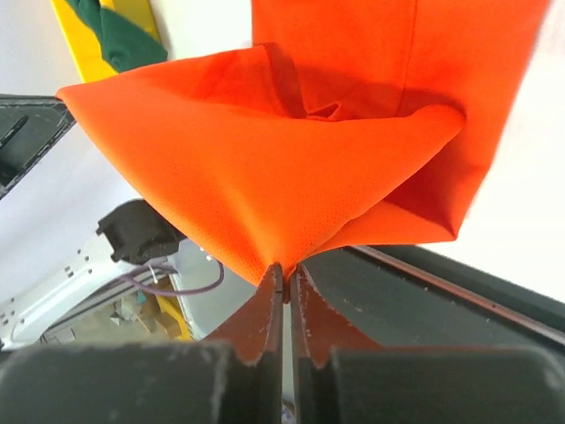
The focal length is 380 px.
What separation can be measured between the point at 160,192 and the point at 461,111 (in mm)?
182

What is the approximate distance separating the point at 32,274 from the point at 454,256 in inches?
31.51

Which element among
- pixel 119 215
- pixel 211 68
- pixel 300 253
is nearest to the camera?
pixel 300 253

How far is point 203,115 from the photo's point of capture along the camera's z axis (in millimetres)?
226

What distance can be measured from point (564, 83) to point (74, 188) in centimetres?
81.6

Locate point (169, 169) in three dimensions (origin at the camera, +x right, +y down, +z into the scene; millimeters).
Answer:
(-56, -21, 190)

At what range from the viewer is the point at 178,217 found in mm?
170

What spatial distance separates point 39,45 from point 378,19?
670 millimetres

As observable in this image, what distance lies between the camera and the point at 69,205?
2.560 ft

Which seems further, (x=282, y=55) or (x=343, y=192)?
(x=282, y=55)

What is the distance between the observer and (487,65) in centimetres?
21.0

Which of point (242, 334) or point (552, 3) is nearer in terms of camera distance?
point (242, 334)

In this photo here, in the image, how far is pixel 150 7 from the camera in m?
0.493

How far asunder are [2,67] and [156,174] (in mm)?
655

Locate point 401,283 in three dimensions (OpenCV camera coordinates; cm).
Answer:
(10.6, 6.4, 33.5)

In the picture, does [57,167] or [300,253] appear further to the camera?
[57,167]

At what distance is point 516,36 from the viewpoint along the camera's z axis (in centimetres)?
19.5

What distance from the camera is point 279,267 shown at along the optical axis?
136 millimetres

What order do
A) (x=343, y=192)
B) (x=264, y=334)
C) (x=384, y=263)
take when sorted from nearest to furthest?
1. (x=264, y=334)
2. (x=343, y=192)
3. (x=384, y=263)

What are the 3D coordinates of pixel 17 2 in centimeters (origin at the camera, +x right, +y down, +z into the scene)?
(-43.7, -34.5, 64.4)

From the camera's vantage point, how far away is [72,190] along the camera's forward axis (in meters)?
0.777

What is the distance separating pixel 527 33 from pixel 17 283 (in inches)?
34.94

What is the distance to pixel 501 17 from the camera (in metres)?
0.195
